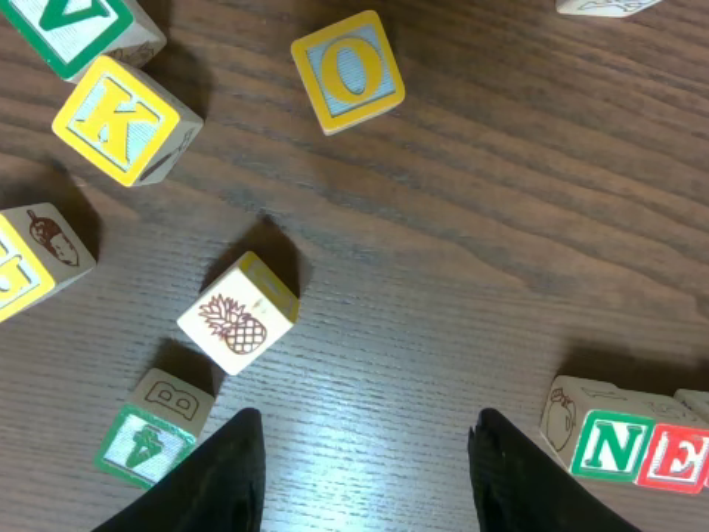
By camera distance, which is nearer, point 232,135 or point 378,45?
point 378,45

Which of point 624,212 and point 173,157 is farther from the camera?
point 624,212

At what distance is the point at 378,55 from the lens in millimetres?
151

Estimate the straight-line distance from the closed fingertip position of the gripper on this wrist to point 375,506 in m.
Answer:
0.151

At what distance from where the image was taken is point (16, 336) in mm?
197

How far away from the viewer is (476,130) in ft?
0.616

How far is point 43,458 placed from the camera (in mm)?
210

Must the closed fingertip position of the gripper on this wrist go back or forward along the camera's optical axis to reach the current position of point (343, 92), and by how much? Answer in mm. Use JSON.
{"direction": "forward", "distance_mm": 58}

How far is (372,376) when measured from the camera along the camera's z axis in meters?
0.209

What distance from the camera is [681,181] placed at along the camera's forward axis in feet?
0.644

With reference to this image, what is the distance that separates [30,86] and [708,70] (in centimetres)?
26.0

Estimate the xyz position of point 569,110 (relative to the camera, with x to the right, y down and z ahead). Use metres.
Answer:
(0.085, -0.062, 0.188)

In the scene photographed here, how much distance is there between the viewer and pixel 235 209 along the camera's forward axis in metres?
0.190

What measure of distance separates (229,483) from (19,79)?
0.177 metres

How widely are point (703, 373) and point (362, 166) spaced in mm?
184

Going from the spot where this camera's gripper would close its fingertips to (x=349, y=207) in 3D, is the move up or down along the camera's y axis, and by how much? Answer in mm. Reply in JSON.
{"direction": "up", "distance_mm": 57}

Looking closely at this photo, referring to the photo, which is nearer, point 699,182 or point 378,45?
point 378,45

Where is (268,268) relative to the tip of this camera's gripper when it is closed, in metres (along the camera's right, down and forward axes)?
(-0.036, -0.033, 0.100)

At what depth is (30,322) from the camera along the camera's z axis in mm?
196

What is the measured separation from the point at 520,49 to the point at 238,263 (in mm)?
133

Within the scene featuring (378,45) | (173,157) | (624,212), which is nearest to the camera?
(378,45)

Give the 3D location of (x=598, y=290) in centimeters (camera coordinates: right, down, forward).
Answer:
(10.6, 1.1, 20.5)

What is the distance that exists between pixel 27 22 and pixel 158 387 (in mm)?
131

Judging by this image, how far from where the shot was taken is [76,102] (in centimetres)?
15.0

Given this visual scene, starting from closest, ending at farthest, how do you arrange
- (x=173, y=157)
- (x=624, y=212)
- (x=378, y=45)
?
(x=378, y=45) → (x=173, y=157) → (x=624, y=212)

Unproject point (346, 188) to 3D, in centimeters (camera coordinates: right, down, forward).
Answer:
(-0.3, -3.1, 19.0)

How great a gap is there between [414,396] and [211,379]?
0.088 meters
